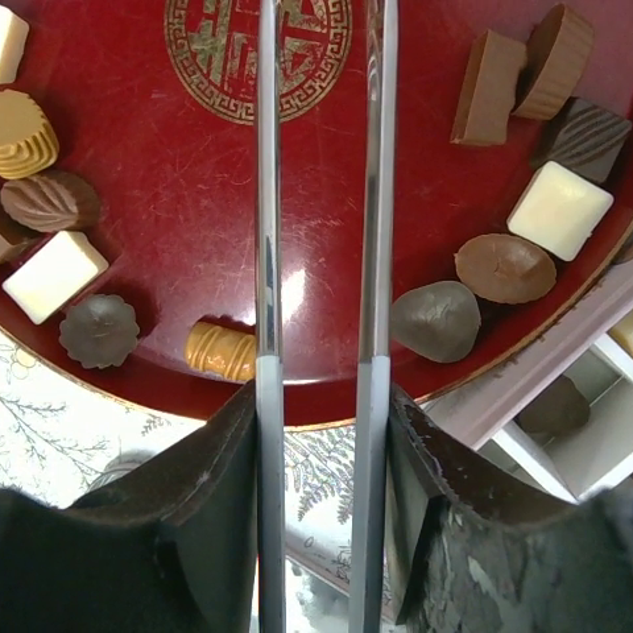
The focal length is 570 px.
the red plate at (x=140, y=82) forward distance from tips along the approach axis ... 127 mm
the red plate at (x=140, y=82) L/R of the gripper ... left
